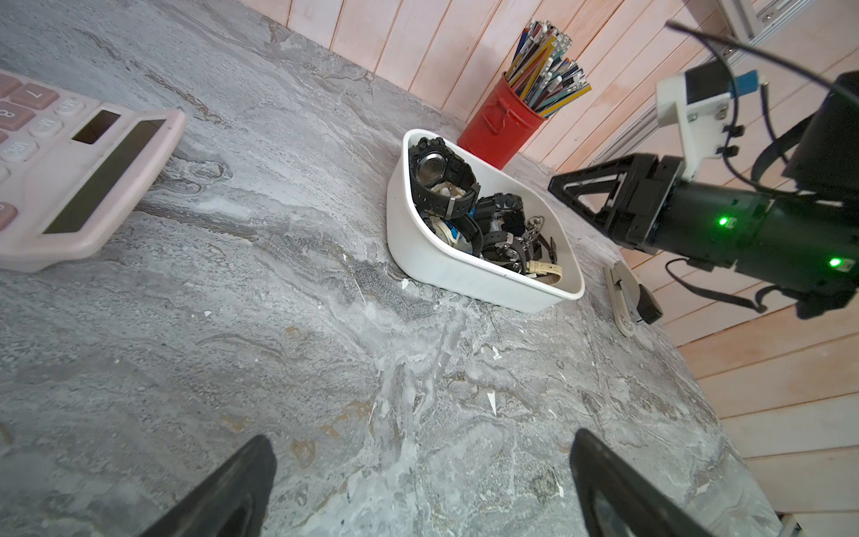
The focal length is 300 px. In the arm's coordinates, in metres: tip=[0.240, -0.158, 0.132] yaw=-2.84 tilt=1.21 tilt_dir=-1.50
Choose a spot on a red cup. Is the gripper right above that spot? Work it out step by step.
Red cup: pixel (503, 126)
Where the gripper would land: (316, 486)
Offset right in the picture ≈ 0.158 m
Offset up in the picture ≈ 0.411 m
Picture right, in the arm's axes = (cos(yaw), sin(yaw)) = (cos(-2.84), sin(-2.84)) = (-0.955, -0.297)
Picture up, in the arm's axes = (-sin(yaw), cos(yaw)) = (0.297, -0.955)
Move = offset right × picture right + offset up × picture up = 0.158 × (-0.955, -0.297) + 0.411 × (0.297, -0.955) = (-0.029, -0.439) m
New position = tip + move = (0.240, -0.158) + (-0.029, -0.439) = (0.211, -0.597) m
Length of the move = √((-0.029)² + (-0.439)²) = 0.440 m
Lined up (within 0.02 m)? 0.440 ≥ 0.02, so no
